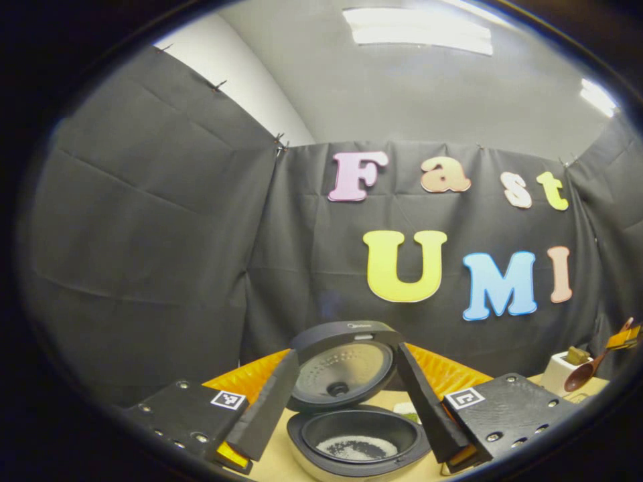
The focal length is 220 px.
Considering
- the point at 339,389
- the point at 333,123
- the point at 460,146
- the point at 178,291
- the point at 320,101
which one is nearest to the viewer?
the point at 339,389

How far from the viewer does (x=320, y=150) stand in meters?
1.198

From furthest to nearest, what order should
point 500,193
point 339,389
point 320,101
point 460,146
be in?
point 320,101, point 460,146, point 500,193, point 339,389

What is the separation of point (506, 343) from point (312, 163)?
144.2 cm

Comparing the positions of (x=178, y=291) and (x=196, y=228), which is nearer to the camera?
(x=178, y=291)

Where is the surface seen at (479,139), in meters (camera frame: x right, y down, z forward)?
(2.117, -1.630, 2.020)

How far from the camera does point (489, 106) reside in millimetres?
1388

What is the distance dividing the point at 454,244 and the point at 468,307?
1.024 feet

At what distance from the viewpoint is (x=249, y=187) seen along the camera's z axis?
105.2 cm

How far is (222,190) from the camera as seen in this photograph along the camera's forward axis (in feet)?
2.933

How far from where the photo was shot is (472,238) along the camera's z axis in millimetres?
751

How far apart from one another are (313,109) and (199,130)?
2297 mm

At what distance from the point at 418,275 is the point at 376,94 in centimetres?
245.5

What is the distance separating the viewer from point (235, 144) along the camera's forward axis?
96.1cm

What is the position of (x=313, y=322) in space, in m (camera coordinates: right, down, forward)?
(-0.043, 0.388, 0.842)

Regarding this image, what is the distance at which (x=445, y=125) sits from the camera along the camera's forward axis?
206.0cm

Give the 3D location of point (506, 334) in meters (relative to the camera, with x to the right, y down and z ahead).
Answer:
(0.742, 0.445, 0.548)

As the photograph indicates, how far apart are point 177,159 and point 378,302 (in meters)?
1.051

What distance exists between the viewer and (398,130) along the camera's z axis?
250.1cm

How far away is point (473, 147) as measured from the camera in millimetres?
906

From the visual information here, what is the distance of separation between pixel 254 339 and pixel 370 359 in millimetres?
727

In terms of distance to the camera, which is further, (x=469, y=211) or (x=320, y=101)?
(x=320, y=101)
